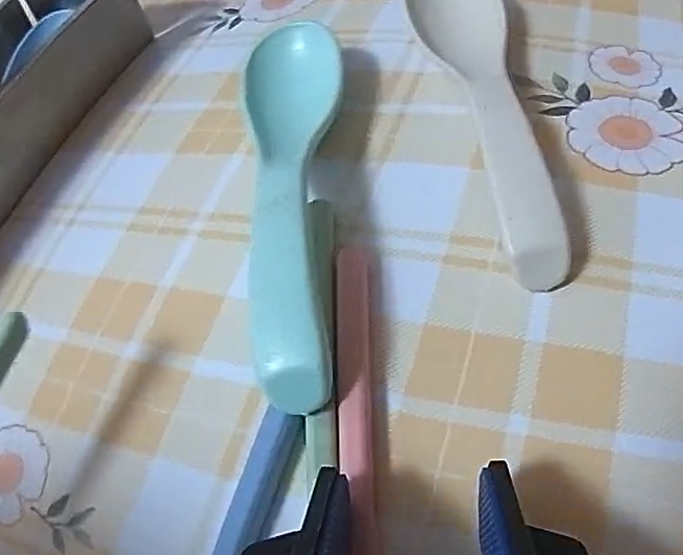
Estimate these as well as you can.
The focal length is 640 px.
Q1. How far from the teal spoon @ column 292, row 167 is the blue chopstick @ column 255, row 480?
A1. ~8.4 cm

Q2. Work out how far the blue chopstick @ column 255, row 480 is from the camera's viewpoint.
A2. I'd say 14.0 cm.

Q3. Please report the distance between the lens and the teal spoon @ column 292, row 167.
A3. I'd say 17.5 cm.

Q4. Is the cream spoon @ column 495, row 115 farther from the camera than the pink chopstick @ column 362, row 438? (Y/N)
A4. Y.

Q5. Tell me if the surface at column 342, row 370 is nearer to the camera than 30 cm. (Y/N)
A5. Y.

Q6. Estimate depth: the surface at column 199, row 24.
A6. Its depth is about 28.8 cm.

